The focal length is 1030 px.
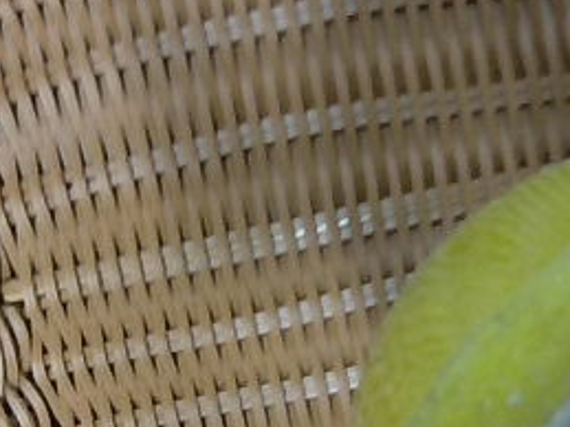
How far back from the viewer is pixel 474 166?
24.2cm

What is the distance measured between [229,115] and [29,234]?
57 mm

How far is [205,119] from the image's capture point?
0.802 feet

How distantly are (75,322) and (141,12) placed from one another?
0.077m

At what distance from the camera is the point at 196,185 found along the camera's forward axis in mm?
248

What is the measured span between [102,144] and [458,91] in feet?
0.279

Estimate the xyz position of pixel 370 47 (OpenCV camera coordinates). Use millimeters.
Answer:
(20, -38, 237)

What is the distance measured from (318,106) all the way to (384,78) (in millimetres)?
17

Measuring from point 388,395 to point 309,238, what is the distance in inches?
4.62

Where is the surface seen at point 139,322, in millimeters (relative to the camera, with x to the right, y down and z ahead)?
(-36, 27, 255)

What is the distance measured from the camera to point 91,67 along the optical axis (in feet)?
0.803

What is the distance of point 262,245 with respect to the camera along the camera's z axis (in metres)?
0.249

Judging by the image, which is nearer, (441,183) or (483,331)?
(483,331)

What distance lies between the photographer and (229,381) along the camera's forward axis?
256 mm

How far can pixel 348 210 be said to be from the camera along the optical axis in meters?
0.245

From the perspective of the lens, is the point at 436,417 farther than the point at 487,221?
No

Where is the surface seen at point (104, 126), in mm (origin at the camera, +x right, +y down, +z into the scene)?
(-43, -20, 248)

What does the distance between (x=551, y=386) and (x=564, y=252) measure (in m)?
0.015

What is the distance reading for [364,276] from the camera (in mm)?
250

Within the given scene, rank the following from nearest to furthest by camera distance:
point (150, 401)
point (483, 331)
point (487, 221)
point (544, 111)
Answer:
point (483, 331) < point (487, 221) < point (544, 111) < point (150, 401)

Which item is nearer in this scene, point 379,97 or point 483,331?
point 483,331

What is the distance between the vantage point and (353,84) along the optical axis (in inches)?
9.49

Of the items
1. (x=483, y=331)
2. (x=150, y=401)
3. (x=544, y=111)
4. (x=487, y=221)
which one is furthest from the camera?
(x=150, y=401)
